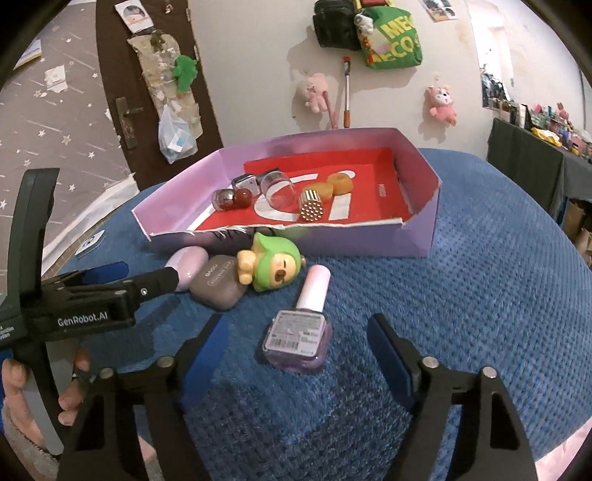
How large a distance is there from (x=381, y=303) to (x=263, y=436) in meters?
0.114

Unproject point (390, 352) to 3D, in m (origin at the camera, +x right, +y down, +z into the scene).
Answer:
(0.037, 0.037, 0.078)

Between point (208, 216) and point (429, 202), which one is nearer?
point (429, 202)

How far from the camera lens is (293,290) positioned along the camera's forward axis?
174mm

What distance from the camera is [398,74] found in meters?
0.875

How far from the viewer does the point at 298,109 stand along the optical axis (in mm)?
1175

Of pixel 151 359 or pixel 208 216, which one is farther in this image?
pixel 208 216

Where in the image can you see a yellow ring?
(341, 182)

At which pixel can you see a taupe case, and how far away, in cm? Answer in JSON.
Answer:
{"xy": [220, 287], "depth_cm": 16.6}

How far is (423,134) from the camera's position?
1.081 meters

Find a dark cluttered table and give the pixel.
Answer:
(537, 155)

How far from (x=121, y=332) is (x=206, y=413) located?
13.5 cm

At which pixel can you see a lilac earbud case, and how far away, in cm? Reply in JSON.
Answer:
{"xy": [187, 266], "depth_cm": 19.1}

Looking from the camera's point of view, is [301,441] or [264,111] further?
[264,111]

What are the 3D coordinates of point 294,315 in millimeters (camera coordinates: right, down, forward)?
(-1, 35, 133)

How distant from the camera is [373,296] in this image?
0.505ft

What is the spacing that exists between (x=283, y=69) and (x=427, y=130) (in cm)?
93.6

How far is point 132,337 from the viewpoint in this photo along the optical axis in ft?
0.527

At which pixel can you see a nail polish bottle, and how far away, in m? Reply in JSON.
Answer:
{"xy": [299, 333], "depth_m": 0.123}

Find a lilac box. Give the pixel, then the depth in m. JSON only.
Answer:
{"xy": [422, 236], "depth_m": 0.156}

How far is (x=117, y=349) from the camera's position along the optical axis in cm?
15.1

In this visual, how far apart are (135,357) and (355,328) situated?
17.9 centimetres

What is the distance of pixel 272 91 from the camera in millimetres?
1115
